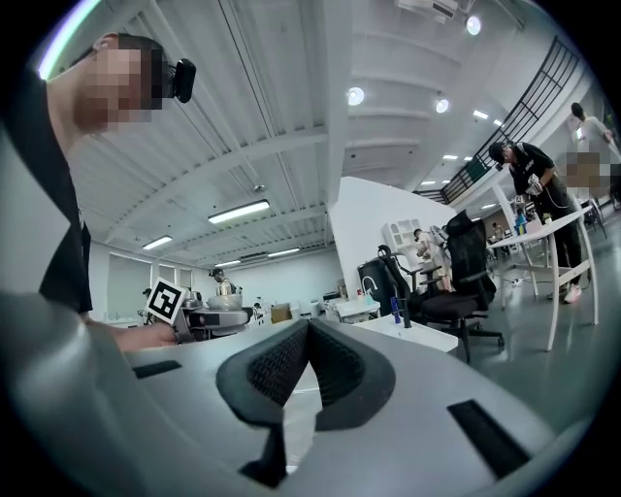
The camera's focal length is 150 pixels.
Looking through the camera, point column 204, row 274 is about 193.9 in away.
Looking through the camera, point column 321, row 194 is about 117.9 in away.
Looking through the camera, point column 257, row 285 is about 208.7 in away.
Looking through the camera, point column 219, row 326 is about 7.7 in away.
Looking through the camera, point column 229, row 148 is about 58.9 in away.
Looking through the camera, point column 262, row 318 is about 138.1 in away.
